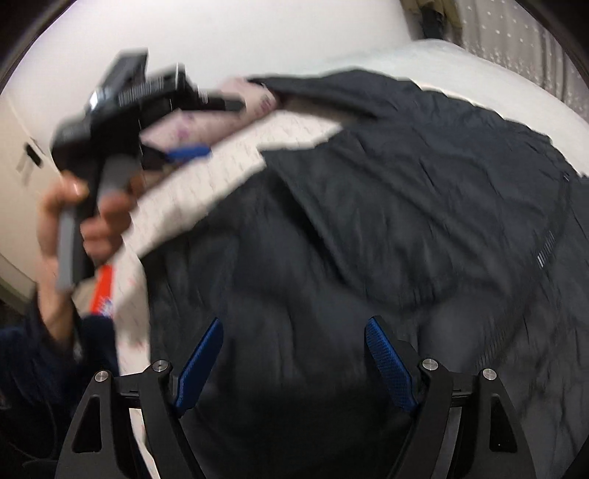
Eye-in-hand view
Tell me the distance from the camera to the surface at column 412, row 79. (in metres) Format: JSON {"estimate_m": 0.420}
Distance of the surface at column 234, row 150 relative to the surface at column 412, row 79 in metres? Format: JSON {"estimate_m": 0.529}
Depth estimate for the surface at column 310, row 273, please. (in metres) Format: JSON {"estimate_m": 0.173}
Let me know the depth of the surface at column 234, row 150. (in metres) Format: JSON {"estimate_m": 0.400}
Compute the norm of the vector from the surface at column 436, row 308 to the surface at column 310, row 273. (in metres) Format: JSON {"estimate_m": 0.097}
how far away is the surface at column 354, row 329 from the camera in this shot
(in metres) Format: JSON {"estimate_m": 0.140}
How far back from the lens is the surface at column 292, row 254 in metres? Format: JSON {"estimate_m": 0.187}
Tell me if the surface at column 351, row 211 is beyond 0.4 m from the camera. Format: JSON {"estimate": false}
